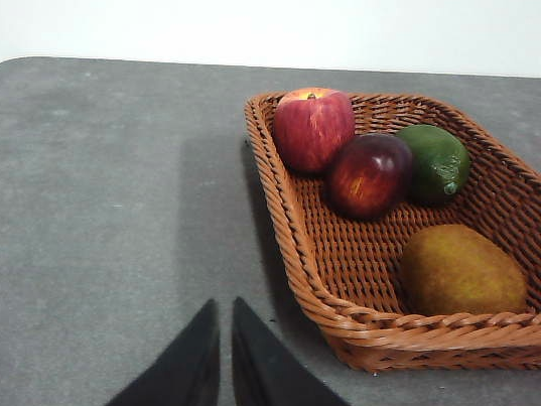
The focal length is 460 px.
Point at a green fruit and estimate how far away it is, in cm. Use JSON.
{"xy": [441, 158], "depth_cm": 34.5}
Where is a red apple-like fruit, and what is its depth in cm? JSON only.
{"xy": [313, 123], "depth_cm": 36.5}
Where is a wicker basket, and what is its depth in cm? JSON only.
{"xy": [341, 261], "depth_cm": 31.0}
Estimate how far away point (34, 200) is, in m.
0.364
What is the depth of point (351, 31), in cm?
69.1
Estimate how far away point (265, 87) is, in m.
0.634
